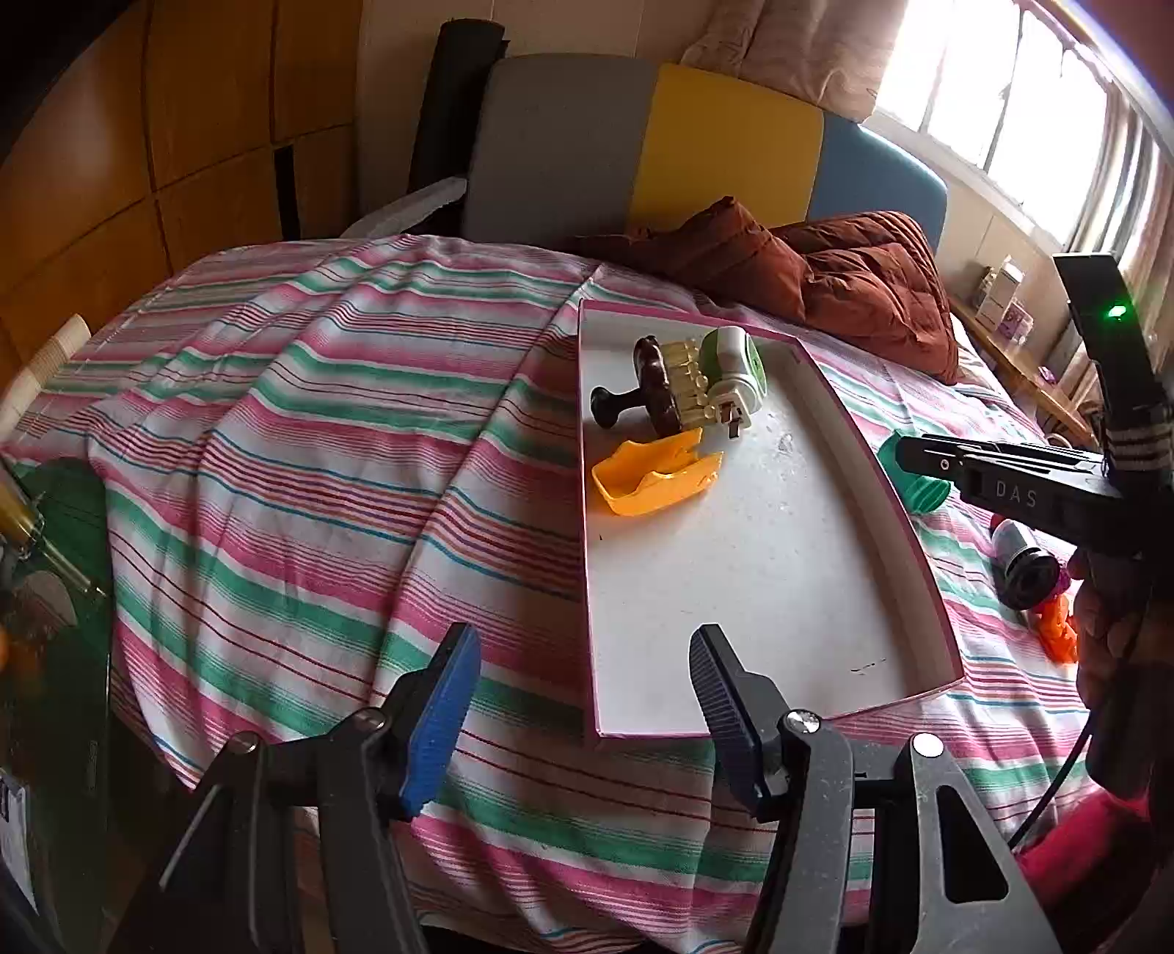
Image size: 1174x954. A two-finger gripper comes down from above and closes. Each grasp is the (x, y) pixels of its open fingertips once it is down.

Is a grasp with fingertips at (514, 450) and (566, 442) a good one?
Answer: No

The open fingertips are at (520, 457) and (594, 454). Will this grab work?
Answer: No

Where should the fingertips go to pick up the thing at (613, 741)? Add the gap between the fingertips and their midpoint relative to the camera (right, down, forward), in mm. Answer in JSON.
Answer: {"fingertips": [[545, 584], [610, 573]], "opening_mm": 29, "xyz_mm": [-2, 28, 192]}

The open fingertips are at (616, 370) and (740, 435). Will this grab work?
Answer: Yes

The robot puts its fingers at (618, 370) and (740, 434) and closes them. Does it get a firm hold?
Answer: Yes

